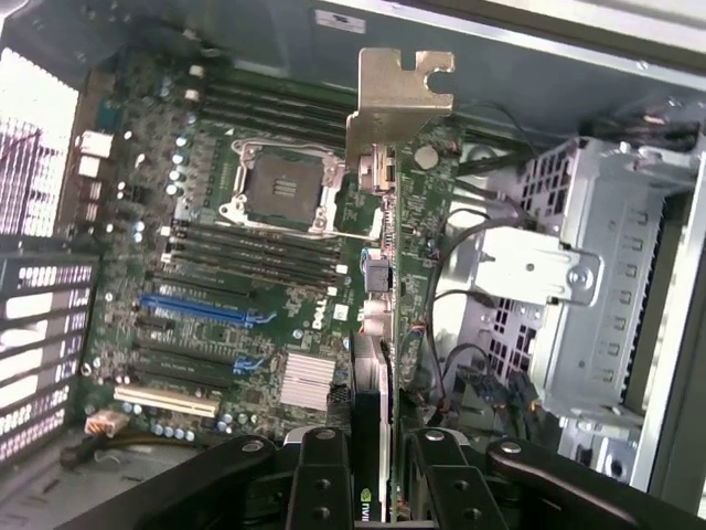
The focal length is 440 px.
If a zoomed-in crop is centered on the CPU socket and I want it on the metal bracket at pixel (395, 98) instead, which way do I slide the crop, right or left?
right
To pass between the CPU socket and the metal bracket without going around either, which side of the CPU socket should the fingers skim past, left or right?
right
